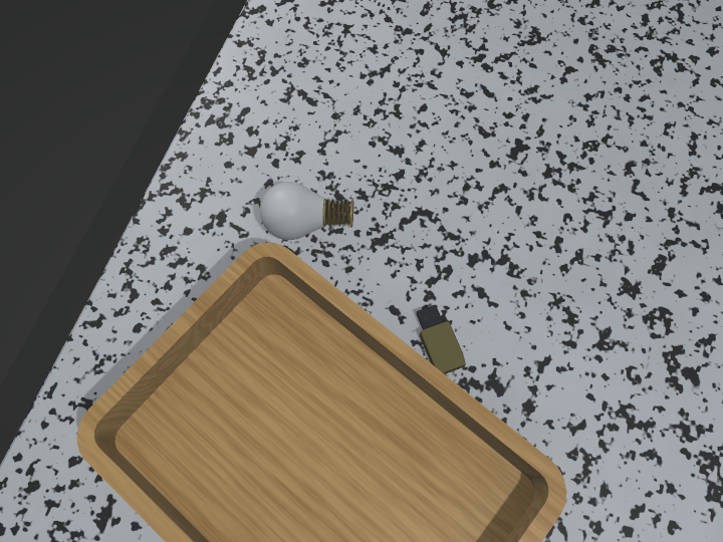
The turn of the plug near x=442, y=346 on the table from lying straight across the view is 70 deg.
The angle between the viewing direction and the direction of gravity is 21 deg.
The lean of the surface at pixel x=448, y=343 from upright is 90 deg.
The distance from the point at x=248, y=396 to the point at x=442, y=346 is 109 mm.
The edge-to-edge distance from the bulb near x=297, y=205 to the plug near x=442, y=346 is 62 mm.
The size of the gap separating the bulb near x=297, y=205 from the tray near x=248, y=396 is 12 mm.
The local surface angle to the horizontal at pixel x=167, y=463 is 0 deg.
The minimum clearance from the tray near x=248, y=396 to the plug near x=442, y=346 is 5 mm.
